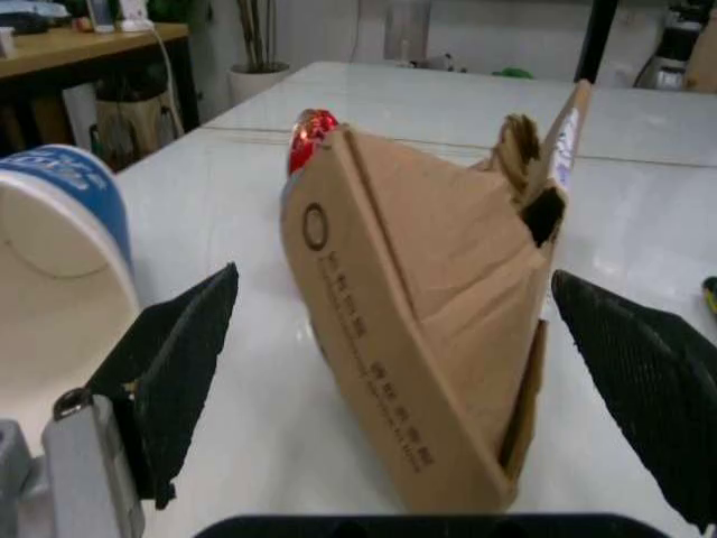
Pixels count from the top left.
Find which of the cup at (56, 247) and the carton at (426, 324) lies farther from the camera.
The cup
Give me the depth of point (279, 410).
Roughly 6.0 inches
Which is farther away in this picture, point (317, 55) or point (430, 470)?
Point (317, 55)
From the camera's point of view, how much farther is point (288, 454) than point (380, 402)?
Roughly 1.2 inches
